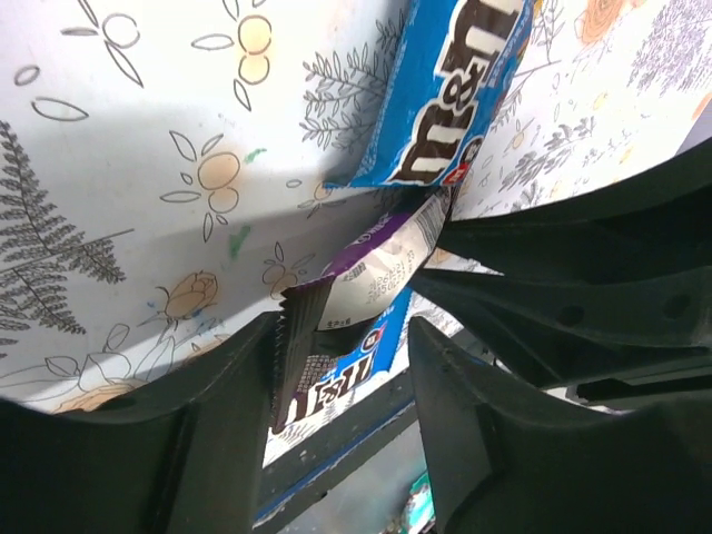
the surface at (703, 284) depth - 0.12 meters
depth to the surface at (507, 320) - 0.18 meters
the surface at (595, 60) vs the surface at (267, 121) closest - the surface at (267, 121)
